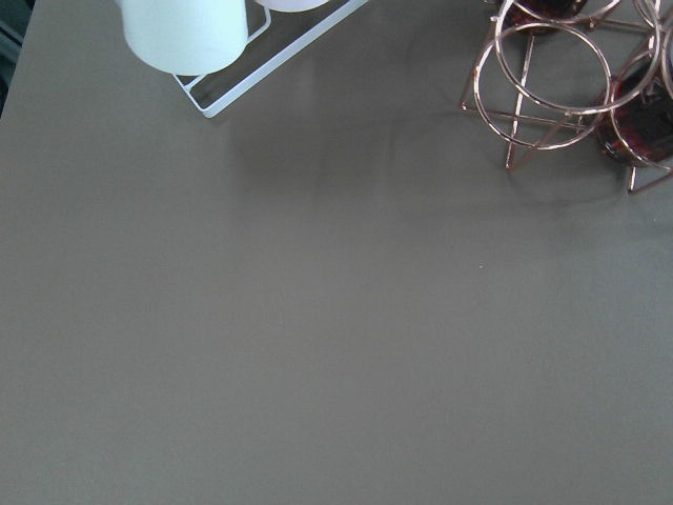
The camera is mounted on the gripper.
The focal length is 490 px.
Input: I'm checking: point (x=410, y=457) further than 50 centimeters from the camera? Yes or no?
Output: No
Input: What distance is point (x=522, y=246) from the camera at?
Output: 36.7 centimeters
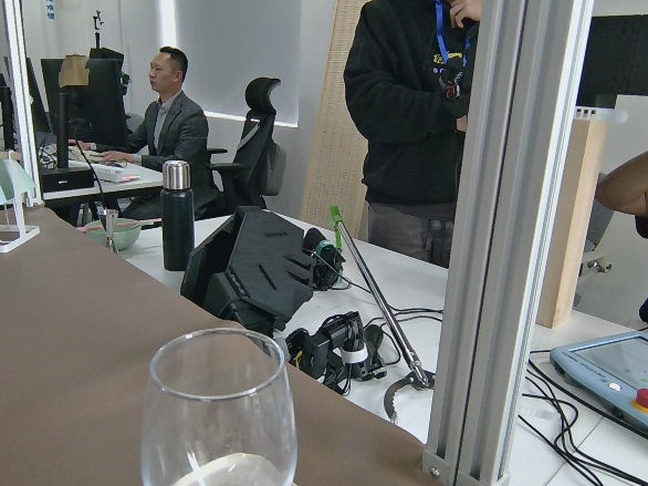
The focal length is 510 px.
Input: I'm checking: point (x=21, y=177) further than 60 centimeters from the camera? Yes or no?
Output: Yes
Input: What distance is point (x=253, y=432) from the camera at?
Output: 23.5 centimeters
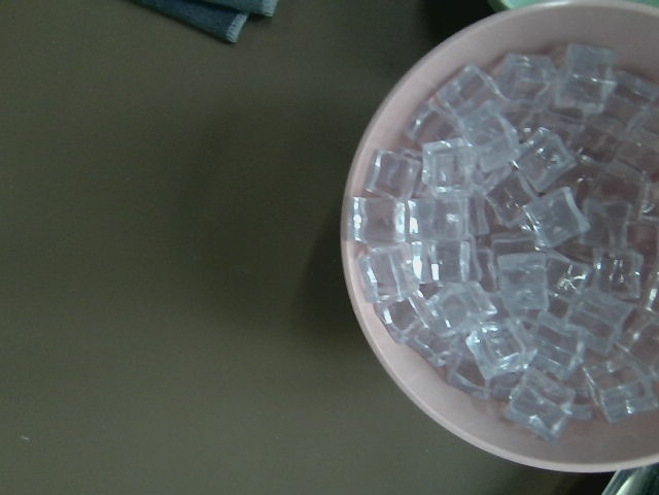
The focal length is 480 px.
Input: I'm checking: point (x=125, y=184) further than 70 centimeters from the camera? Yes or no?
Output: No
Input: What distance is point (x=401, y=375) from the camera at?
Output: 23.0 centimeters
